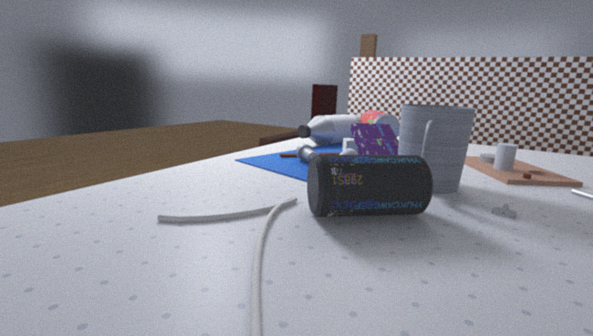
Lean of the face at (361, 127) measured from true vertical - 67 degrees
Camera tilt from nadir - 76 degrees
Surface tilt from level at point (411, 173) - 54 degrees
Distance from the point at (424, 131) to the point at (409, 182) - 13 cm
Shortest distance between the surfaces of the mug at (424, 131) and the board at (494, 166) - 9 cm
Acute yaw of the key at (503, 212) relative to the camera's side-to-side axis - 53 degrees
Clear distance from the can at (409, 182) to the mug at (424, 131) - 3 cm
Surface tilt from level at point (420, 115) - 89 degrees
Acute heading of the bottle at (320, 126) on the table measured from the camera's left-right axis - 41 degrees
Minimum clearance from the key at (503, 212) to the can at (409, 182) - 9 cm
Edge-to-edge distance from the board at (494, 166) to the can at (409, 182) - 22 cm
